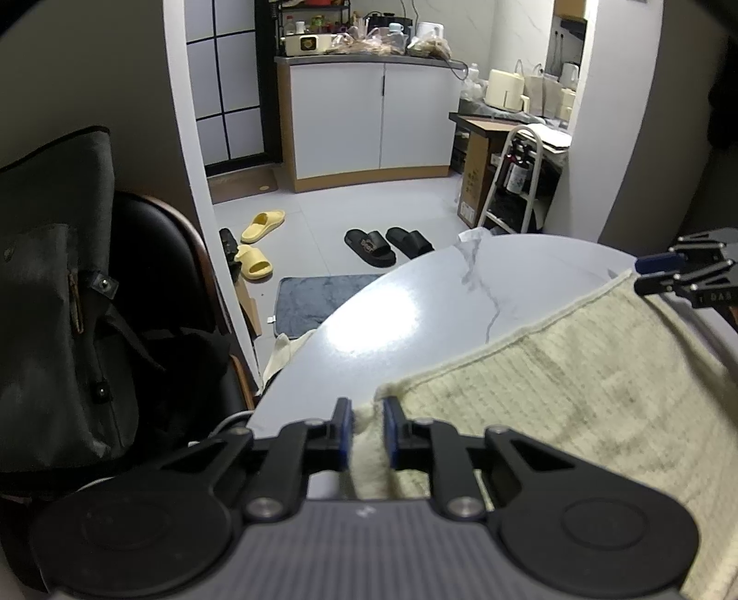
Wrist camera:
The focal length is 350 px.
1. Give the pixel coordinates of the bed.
No bed in view, so I can't say.
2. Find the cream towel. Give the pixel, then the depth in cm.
x=576, y=393, 18.2 cm
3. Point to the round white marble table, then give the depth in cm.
x=415, y=304, 22.8 cm
